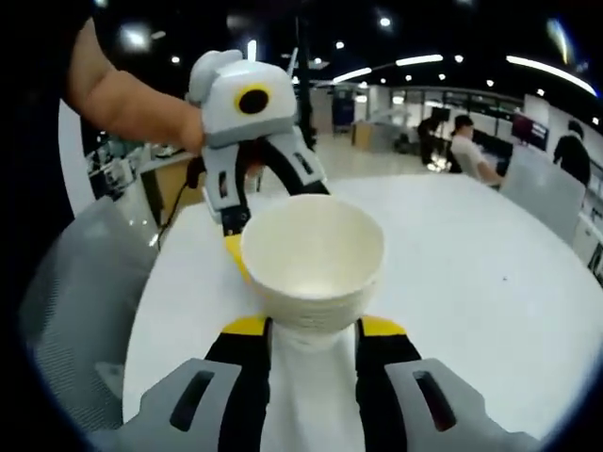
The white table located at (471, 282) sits 0.8 feet from the camera.
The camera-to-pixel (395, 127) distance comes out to 14.1 feet.
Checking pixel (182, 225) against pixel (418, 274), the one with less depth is pixel (418, 274).
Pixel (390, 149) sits 15.2 feet from the camera.
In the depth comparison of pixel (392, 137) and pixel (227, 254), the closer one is pixel (227, 254).
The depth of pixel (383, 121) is 15.0 feet.
